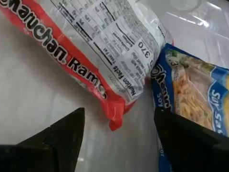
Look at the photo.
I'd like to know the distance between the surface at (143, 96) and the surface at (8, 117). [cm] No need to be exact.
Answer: I'd say 10cm.
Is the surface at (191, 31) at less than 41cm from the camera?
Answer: yes
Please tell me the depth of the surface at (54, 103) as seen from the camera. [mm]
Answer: About 105mm.
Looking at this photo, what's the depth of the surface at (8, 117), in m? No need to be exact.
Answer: Close to 0.09m.
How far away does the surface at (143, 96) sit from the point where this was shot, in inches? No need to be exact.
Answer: That's 5in.
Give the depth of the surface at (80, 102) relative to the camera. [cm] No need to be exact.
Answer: 11cm, roughly.
